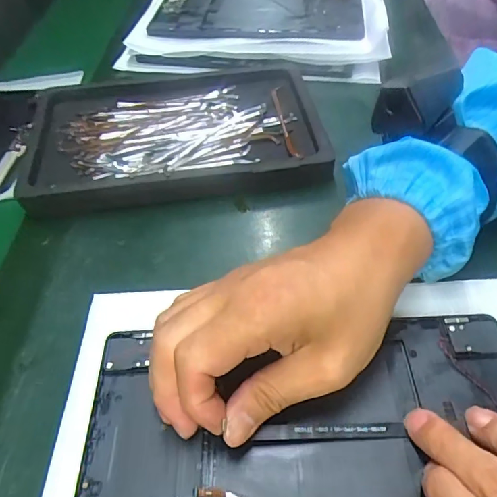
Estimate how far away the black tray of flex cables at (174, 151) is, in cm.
38.9
